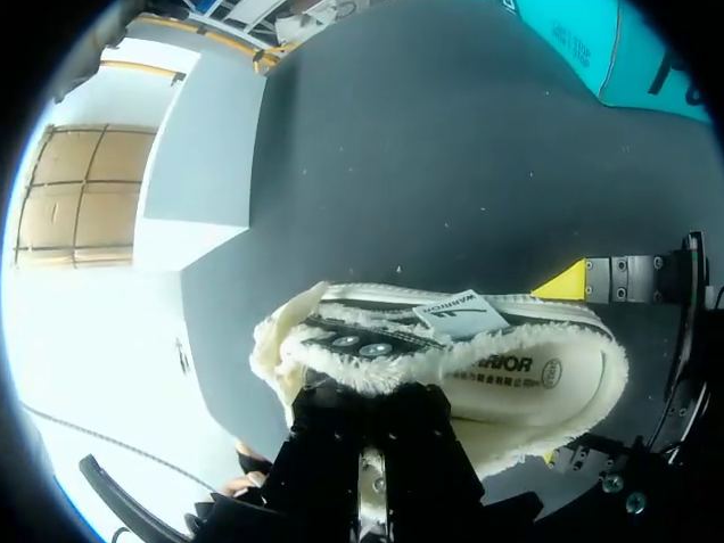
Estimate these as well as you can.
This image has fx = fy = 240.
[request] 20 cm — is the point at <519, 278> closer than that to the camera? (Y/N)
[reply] Y
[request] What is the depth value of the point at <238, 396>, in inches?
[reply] That's 12.4 in.
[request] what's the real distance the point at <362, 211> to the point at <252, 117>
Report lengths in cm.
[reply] It comes to 26.3 cm.
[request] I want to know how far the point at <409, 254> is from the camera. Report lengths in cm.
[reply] It's 16.6 cm away.
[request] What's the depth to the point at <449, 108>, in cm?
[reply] About 14.4 cm.
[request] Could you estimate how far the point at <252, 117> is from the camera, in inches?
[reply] It's 11.0 in away.
